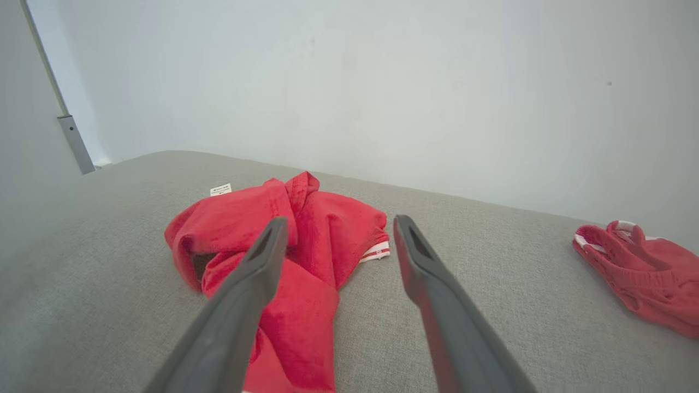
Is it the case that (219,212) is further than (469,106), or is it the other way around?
(469,106)

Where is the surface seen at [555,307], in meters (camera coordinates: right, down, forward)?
(0.203, 0.089, 0.255)

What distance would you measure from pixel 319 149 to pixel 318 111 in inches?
3.69

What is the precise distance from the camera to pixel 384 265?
0.966 ft

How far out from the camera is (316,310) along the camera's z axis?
0.666ft

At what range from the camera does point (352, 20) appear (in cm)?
54.5

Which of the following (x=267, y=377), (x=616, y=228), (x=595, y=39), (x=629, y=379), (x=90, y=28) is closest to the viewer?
(x=267, y=377)

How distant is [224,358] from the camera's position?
0.193ft

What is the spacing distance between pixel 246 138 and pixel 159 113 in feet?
1.156

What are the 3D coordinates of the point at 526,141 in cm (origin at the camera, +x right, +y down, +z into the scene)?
(35.8, -15.2, 52.7)

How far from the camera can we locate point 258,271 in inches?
3.20

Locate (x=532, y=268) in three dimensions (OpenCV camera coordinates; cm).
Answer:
(21.1, 5.9, 30.1)

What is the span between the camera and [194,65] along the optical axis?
0.730m

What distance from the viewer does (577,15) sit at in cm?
42.0

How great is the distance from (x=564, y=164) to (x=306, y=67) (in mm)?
594

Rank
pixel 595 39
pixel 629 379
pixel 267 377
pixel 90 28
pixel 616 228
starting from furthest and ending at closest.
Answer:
pixel 90 28
pixel 595 39
pixel 616 228
pixel 629 379
pixel 267 377

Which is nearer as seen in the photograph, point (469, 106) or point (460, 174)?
point (469, 106)

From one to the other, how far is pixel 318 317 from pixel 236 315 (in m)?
0.142

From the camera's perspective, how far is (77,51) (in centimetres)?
87.6

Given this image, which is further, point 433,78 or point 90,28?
point 90,28

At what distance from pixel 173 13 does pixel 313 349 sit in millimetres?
923

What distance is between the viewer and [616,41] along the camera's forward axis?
41.5 cm

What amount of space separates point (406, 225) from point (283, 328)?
137 mm
